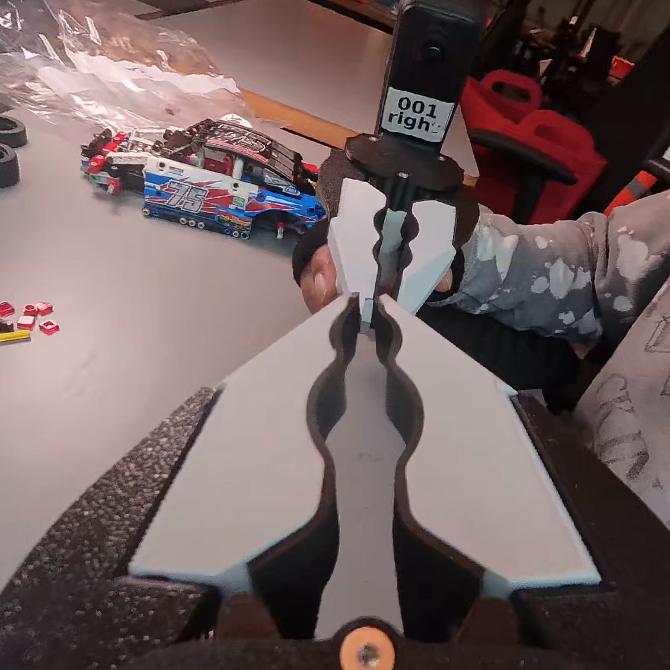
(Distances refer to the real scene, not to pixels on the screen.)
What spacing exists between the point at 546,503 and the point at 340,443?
0.25m

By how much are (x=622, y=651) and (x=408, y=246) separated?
0.19 m

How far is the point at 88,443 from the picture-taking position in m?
0.27

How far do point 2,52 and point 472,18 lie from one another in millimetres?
575

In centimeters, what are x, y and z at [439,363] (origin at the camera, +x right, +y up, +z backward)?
(2.4, -0.7, -10.3)

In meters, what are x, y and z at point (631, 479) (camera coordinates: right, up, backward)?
(0.174, -0.085, -0.261)

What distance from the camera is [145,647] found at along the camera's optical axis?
2.23 inches

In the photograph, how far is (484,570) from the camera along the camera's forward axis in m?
0.06

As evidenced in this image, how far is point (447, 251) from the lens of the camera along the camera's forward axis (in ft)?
0.76

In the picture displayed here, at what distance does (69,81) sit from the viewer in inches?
21.63

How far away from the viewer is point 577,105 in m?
4.06

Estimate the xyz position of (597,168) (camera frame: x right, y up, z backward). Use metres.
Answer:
(0.591, 0.365, -1.027)

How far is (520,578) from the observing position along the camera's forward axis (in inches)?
2.39

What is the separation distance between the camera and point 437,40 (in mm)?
246

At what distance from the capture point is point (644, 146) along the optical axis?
100.1 centimetres
